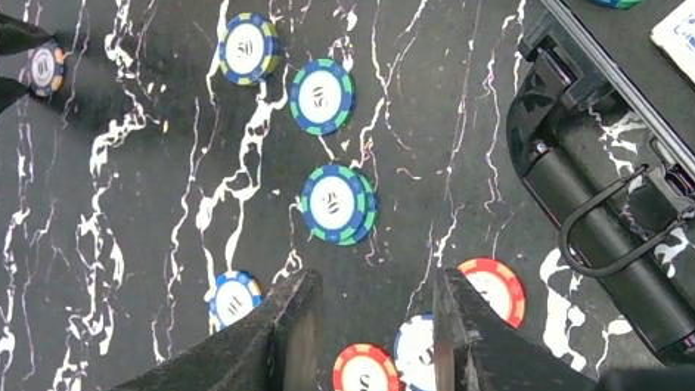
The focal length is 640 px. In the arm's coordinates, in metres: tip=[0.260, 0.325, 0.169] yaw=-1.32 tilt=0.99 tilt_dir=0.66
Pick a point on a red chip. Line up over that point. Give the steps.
Red chip: pixel (365, 371)
Going straight down, the gripper lands at: (563, 249)
Gap right in the image ≈ -0.102 m
Gap up in the image ≈ -0.065 m
Image right, in the arm's axes = (cos(yaw), sin(yaw)) = (cos(-1.32), sin(-1.32)) = (0.248, -0.969)
Image up, in the arm's axes = (-sin(yaw), cos(yaw)) = (0.969, 0.248)
Move = gap right × image right + gap up × image up = -0.102 × (0.248, -0.969) + (-0.065) × (0.969, 0.248) = (-0.088, 0.083) m
New position = tip + move = (0.260, 0.325) + (-0.088, 0.083) = (0.172, 0.408) m
Distance to move = √((-0.088)² + 0.083²) = 0.121 m
Lined up already (within 0.02 m)? 0.121 ≥ 0.02, so no
